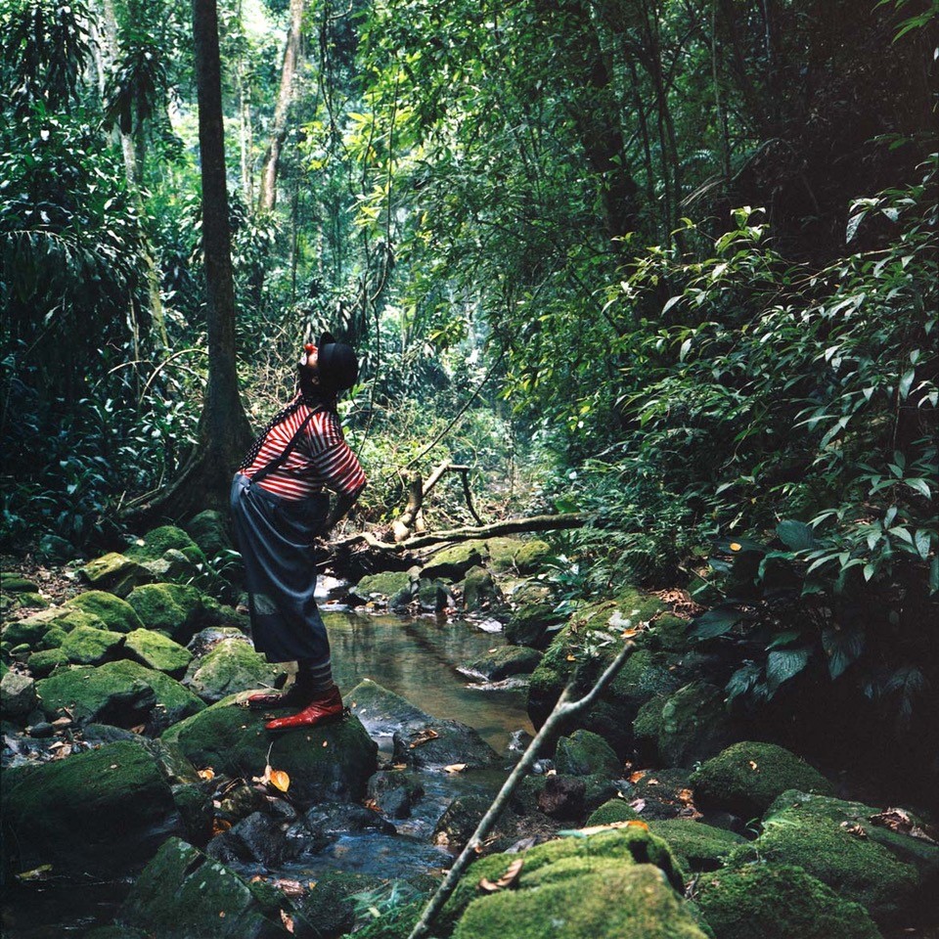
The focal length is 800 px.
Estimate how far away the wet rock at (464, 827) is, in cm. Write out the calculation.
Edges: (482, 796), (449, 851)
Real span ≈ 32.4 cm
Span in pixels = √((482 - 449)² + (851 - 796)²) = 64 px
Distance = focal length × real span / span in pixels = 800 × 32.4 / 64 = 405.0 cm
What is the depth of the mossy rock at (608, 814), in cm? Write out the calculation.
Edges: (584, 825), (639, 815)
Real span ≈ 24.6 cm
Span in pixels = √((639 - 584)² + (825 - 815)²) = 56 px
Distance = focal length × real span / span in pixels = 800 × 24.6 / 56 = 351.4 cm
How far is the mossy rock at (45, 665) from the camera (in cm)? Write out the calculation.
Edges: (28, 670), (64, 653)
Real span ≈ 26.1 cm
Span in pixels = √((64 - 28)² + (670 - 653)²) = 40 px
Distance = focal length × real span / span in pixels = 800 × 26.1 / 40 = 522.0 cm
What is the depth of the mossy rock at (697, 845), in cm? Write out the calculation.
Edges: (647, 824), (735, 850)
Real span ≈ 35.4 cm
Span in pixels = √((735 - 647)² + (850 - 824)²) = 92 px
Distance = focal length × real span / span in pixels = 800 × 35.4 / 92 = 307.8 cm
